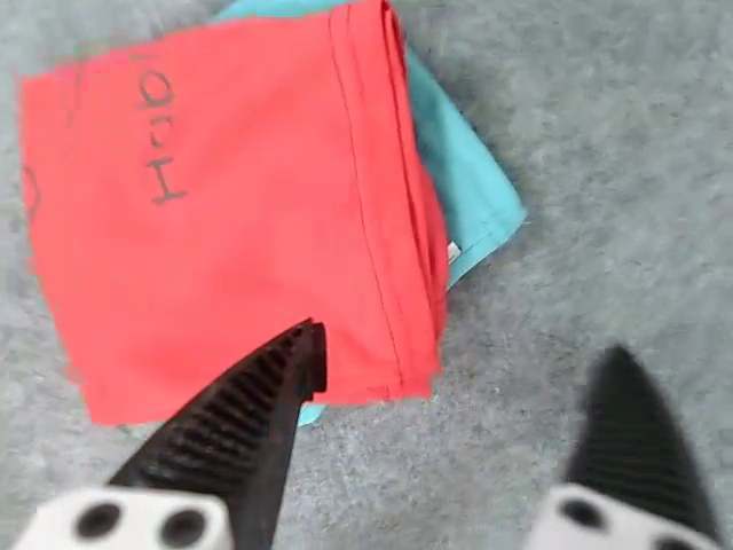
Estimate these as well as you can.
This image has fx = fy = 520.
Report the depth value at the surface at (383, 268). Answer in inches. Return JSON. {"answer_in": 7.5}
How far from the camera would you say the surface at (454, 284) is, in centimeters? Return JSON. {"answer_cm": 24.4}
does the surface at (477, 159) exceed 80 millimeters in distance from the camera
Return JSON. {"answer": true}
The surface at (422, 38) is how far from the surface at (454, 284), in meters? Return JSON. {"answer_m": 0.110}
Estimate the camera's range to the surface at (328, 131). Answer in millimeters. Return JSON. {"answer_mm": 182}
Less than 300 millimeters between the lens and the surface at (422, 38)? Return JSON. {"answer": true}
